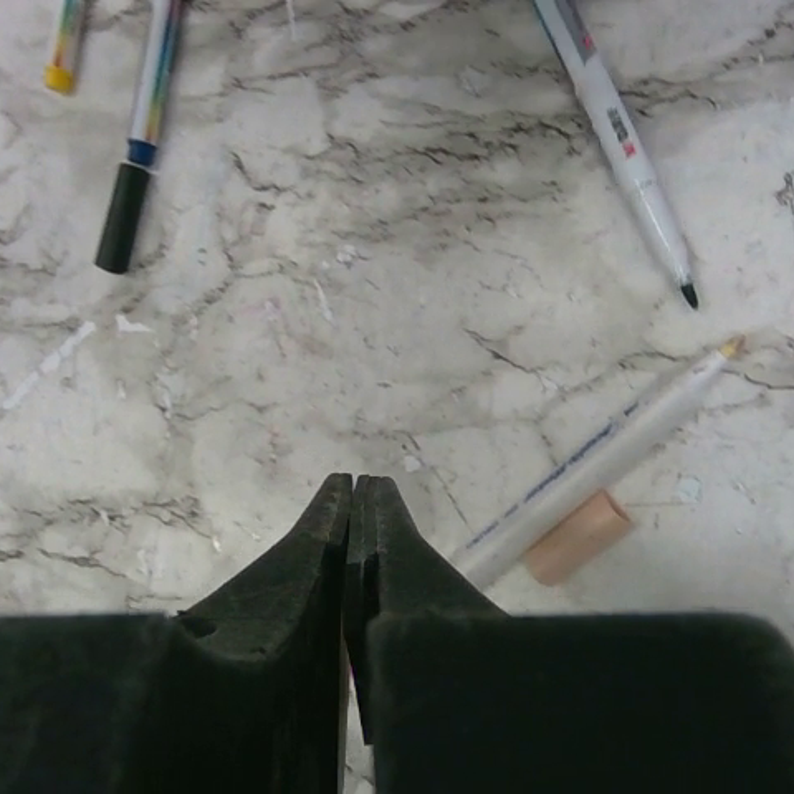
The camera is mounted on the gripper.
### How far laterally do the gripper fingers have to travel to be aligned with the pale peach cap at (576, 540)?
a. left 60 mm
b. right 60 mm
b

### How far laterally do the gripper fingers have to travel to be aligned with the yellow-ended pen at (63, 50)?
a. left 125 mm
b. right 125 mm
a

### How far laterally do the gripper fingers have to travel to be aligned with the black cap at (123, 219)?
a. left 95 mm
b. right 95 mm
a

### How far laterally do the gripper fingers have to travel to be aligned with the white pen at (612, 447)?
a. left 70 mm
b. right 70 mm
b

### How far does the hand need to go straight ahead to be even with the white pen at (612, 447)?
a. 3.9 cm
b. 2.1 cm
a

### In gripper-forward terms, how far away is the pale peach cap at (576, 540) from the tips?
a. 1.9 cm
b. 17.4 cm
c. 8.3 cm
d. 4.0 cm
a

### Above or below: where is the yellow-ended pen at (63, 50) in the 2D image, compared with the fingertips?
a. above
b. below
a

